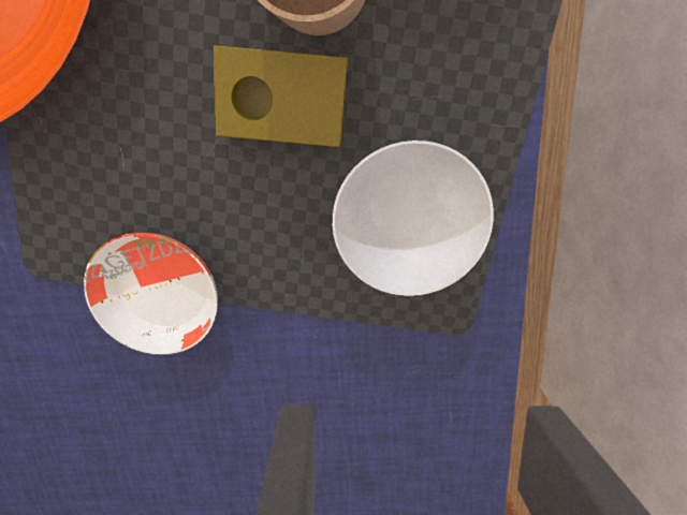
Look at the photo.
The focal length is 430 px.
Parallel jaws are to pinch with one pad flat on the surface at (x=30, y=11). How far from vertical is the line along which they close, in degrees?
0 degrees
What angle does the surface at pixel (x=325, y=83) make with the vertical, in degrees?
90 degrees
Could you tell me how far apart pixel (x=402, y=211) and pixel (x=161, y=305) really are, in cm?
18.3 cm
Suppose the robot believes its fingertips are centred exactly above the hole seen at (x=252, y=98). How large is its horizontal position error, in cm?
10.8 cm
